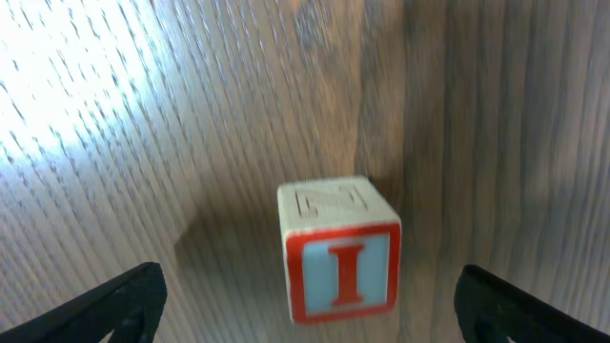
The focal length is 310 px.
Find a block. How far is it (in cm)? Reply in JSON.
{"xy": [339, 220], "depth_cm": 7.9}
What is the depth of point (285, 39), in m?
0.089
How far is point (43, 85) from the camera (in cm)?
8.4
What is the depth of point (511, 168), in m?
0.115
